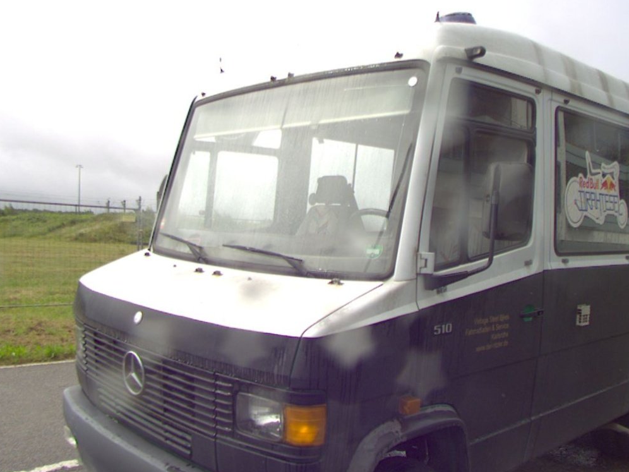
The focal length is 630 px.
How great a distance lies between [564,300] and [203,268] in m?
1.94

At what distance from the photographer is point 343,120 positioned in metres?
3.07

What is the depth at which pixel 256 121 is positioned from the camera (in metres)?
3.49

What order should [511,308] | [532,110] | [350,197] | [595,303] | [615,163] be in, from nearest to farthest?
[511,308]
[532,110]
[595,303]
[615,163]
[350,197]

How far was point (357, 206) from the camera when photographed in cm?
449

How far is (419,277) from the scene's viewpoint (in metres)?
2.61

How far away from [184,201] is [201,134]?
42 cm

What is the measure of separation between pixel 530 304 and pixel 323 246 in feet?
3.70

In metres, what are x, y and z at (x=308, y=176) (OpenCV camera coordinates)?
(-0.05, -0.43, 4.81)

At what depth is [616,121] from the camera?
4.07 metres

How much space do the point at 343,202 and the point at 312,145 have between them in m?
0.55

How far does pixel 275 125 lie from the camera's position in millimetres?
3414

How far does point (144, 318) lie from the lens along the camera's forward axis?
2734 mm

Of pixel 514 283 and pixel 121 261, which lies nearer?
pixel 514 283

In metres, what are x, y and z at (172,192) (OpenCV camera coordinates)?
(-0.90, -0.27, 3.92)

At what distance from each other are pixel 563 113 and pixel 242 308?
2.06 metres

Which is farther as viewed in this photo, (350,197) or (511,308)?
(350,197)

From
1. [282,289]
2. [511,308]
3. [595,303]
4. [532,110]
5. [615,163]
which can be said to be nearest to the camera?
[282,289]

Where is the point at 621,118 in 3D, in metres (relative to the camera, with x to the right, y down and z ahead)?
(1.91, -0.70, 4.12)

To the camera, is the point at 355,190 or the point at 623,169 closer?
the point at 623,169

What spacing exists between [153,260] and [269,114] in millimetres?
1170

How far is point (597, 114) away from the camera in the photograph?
380cm

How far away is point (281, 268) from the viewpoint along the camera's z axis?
287 cm
